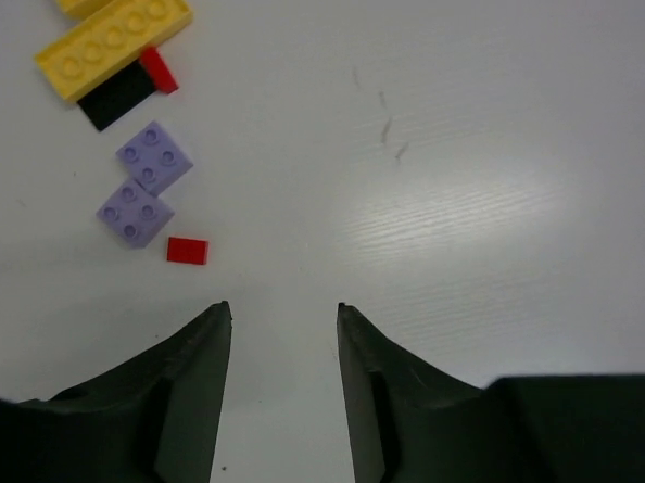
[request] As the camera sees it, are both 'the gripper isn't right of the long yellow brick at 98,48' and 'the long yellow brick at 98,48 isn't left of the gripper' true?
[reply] no
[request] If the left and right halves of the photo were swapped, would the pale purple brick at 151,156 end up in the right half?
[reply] yes
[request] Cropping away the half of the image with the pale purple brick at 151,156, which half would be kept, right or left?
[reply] right
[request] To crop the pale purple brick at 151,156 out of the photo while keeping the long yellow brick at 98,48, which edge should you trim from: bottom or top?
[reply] bottom
